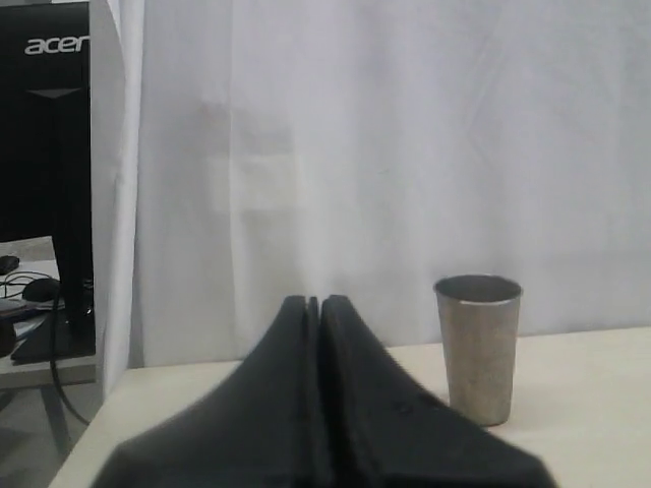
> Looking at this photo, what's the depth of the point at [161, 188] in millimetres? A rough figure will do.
641 millimetres
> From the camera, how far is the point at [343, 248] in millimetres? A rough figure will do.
685 millimetres
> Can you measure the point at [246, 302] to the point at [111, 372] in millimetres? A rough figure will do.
191 millimetres
